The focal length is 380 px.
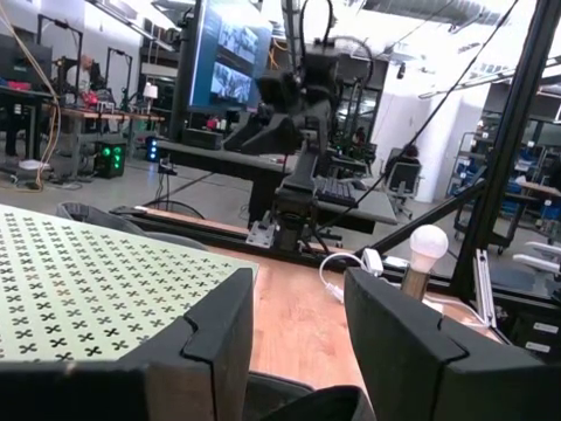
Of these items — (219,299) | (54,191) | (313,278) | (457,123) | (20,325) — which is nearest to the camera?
(219,299)

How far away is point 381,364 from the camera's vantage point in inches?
3.22

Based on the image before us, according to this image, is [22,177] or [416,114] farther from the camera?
[416,114]

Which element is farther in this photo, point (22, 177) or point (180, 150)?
point (22, 177)

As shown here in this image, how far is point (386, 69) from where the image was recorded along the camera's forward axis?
5.512m

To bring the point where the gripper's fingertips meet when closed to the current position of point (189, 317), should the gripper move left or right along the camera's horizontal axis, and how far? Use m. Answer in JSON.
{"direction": "left", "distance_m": 0.023}

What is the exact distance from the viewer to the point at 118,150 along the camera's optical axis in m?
5.193

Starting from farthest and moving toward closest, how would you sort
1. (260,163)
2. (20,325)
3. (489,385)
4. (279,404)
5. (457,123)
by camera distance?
(457,123) → (260,163) → (279,404) → (20,325) → (489,385)

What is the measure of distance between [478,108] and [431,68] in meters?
0.857

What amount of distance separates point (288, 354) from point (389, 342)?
1.317 ft

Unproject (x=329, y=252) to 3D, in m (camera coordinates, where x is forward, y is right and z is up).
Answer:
(0.806, 0.101, -0.088)

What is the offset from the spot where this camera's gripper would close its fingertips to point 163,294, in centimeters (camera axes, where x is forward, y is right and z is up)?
(12.0, -7.7, -3.1)

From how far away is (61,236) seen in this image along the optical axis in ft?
0.910

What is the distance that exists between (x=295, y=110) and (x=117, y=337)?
447 millimetres

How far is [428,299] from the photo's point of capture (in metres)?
0.718

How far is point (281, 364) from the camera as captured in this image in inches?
16.93

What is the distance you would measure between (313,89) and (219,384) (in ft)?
1.850

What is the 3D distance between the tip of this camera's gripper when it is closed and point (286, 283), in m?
0.562

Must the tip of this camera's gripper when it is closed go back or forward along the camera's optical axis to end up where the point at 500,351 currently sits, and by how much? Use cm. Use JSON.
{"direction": "back", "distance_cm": 4.7}

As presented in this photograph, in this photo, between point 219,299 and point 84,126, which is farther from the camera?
point 84,126

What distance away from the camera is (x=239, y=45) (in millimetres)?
1395

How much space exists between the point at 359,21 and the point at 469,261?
5432 mm

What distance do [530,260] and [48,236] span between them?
2.046 m

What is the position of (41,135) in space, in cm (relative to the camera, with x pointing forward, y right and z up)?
(434.3, -284.3, 89.7)

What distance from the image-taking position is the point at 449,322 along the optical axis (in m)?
0.073

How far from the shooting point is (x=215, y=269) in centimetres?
27.9

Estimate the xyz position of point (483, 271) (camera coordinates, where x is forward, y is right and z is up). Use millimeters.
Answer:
(726, 381, -116)
